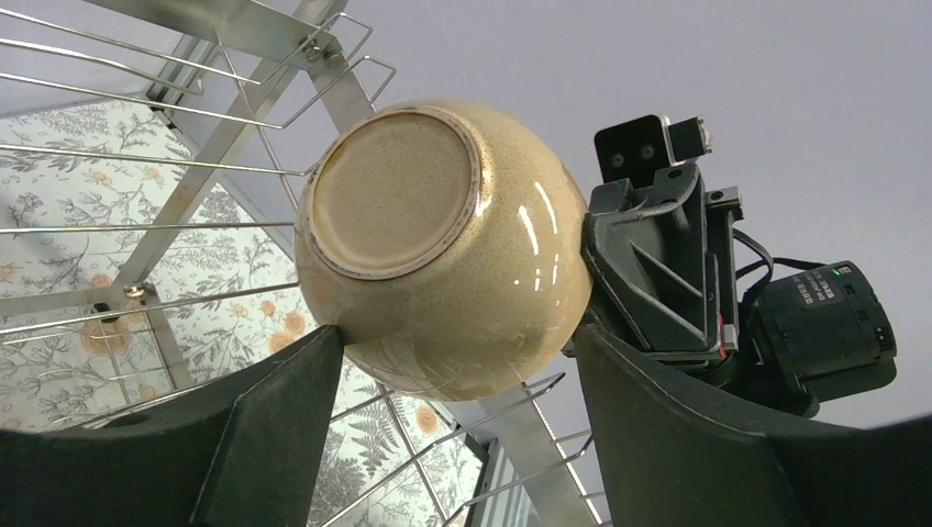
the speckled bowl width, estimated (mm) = 102
